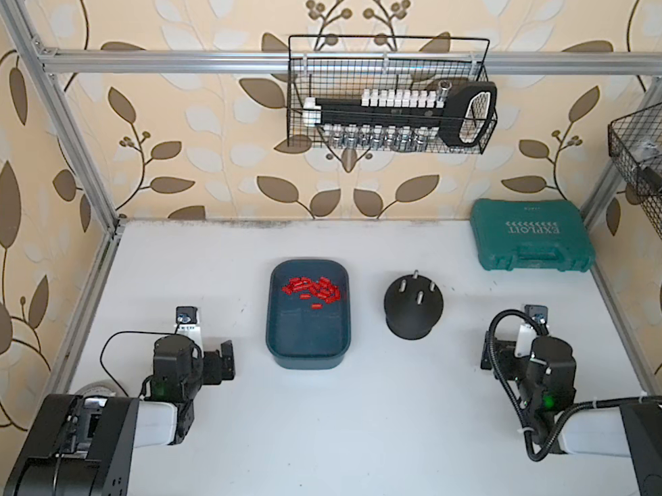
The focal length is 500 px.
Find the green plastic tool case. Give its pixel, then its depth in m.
(546, 234), 1.137 m
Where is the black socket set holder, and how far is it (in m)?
(406, 118), 0.860 m
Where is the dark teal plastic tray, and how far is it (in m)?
(294, 336), 1.137 m
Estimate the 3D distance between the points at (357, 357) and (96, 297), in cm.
59.3
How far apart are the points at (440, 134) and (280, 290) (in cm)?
45.1
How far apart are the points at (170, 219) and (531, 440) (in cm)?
94.2
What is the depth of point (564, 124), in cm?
106.2
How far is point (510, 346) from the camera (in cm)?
85.6
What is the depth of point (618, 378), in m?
0.967
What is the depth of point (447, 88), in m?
0.810
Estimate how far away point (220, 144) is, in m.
1.098
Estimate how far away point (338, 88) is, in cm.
96.3
